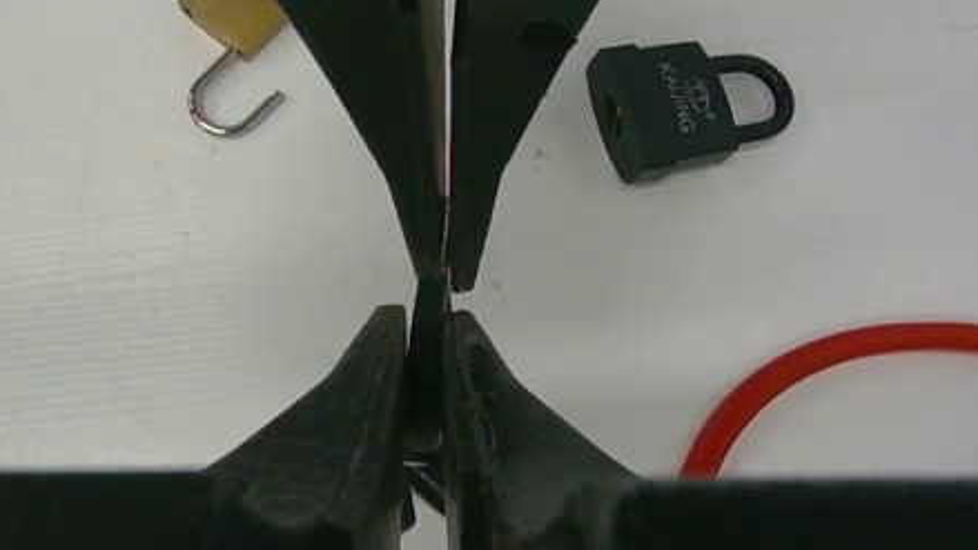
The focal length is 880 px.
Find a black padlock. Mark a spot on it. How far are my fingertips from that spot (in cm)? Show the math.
Where the fingertips would meet: pixel (424, 333), depth ≈ 14.9 cm
Black padlock: pixel (656, 96), depth ≈ 35.4 cm
Ahead = object depth - fingertip depth = 35.4 - 14.9 = 20.5 cm
Right of the fingertips ≈ 9.3 cm
Down from the fingertips ≈ -7.0 cm
Distance = sqrt(ahead^2 + right^2 + down^2) = sqrt(20.5^2 + 9.3^2 + (-7.0)^2) = 23.6 cm
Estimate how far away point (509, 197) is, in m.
0.359
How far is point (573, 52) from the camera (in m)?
0.387
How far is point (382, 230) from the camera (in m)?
0.347
